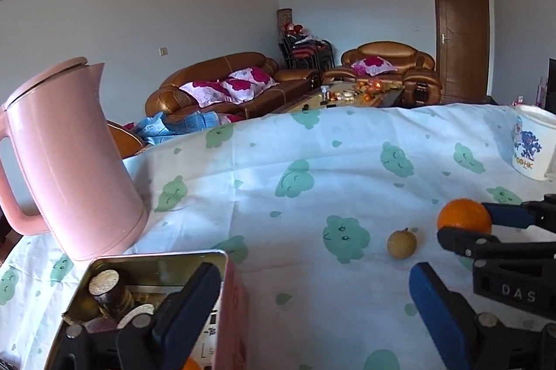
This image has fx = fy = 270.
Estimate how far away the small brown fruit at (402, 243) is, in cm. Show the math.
Actual size: about 2.6 cm
Endpoints: (402, 229), (402, 259)
Apparent size = 259 - 229 = 30 px
Distance from the camera = focal length * actual size / apparent size = 270 * 2.6 / 30 = 23.4 cm
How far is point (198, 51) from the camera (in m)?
2.591
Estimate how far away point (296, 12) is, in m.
3.735
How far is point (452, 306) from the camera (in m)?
0.075
